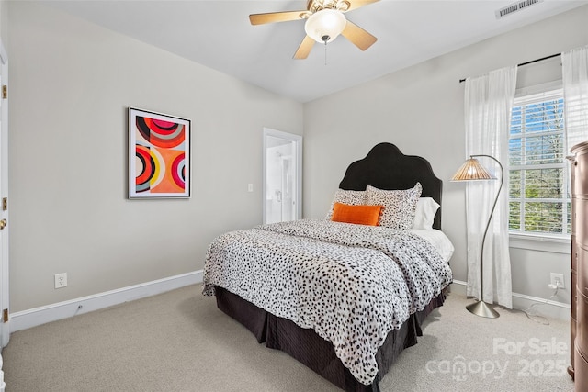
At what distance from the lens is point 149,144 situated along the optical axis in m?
2.89

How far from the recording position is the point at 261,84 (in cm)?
390

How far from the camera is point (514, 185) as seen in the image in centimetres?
261

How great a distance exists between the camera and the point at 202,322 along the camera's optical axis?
2277 mm

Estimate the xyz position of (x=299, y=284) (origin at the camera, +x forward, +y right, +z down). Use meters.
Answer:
(1.61, 0.04, 0.53)

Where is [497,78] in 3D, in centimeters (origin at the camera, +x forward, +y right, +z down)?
(260, 197, -114)

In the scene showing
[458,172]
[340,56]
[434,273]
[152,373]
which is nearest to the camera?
[152,373]

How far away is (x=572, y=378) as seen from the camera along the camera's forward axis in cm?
155

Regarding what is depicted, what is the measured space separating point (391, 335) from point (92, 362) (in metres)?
1.93

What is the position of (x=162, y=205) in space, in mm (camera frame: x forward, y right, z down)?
(3035, -1494, 104)

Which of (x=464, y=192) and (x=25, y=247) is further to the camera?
(x=464, y=192)

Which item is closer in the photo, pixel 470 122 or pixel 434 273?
pixel 434 273

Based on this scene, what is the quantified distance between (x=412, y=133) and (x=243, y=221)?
2518 millimetres

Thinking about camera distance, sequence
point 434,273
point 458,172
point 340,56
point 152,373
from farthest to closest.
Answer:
point 340,56
point 458,172
point 434,273
point 152,373

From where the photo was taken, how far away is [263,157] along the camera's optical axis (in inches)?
159

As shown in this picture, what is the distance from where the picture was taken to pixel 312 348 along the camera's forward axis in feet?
5.30

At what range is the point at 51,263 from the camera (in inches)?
92.3

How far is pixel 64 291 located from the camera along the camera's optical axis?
2.41 m

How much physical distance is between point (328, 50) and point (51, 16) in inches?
101

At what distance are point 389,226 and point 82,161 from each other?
3078 millimetres

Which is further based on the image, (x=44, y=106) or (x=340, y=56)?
(x=340, y=56)

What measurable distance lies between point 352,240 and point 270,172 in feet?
13.1

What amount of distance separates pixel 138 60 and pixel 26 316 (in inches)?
100
